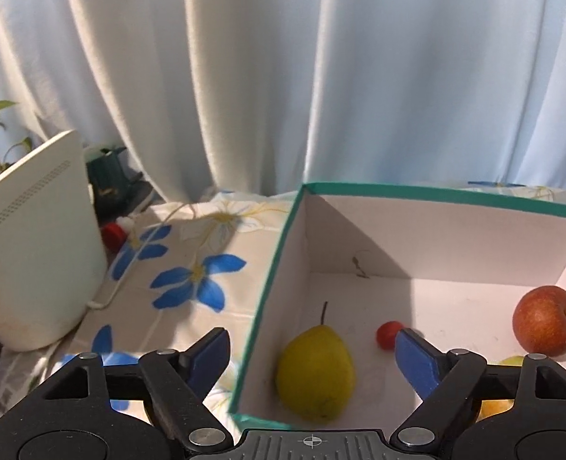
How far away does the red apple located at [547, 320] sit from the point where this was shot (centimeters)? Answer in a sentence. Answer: From the viewpoint of this photo, the red apple located at [547, 320] is 22.0 centimetres away.
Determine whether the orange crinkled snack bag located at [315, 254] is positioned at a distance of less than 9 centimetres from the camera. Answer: I can't answer that: there isn't an orange crinkled snack bag in the photo.
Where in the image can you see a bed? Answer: This image doesn't seem to have a bed in it.
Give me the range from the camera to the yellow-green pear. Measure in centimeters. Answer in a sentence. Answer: The depth of the yellow-green pear is 21.9 centimetres.
